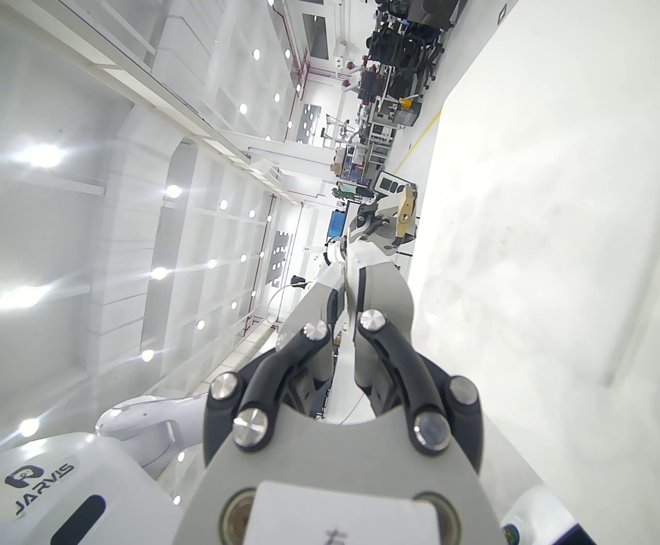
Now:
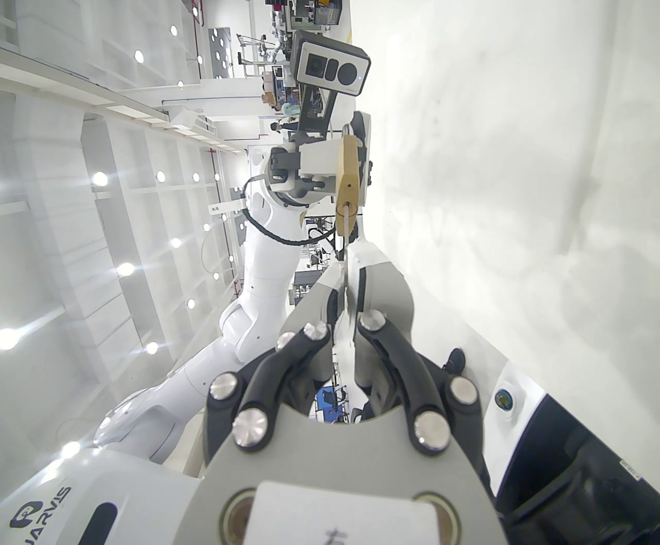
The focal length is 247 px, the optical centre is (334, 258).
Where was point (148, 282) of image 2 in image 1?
[172, 291]
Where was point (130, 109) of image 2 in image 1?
[221, 145]
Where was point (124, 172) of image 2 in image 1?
[195, 191]
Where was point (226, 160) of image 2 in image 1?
[282, 207]
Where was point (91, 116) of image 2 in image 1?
[188, 141]
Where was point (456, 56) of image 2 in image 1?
[533, 204]
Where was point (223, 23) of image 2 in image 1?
[317, 102]
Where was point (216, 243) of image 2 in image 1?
[246, 275]
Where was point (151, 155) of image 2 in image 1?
[222, 185]
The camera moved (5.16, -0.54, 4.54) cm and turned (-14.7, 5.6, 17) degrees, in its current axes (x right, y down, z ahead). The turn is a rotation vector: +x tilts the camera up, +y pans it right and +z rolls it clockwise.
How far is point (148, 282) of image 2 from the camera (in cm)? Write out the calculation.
Same point in image 1: (172, 291)
Lens distortion: too large to triangulate
Estimated depth: about 390.8 cm
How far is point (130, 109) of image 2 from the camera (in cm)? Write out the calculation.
Same point in image 1: (221, 145)
Lens distortion: too large to triangulate
Estimated depth: about 318.8 cm
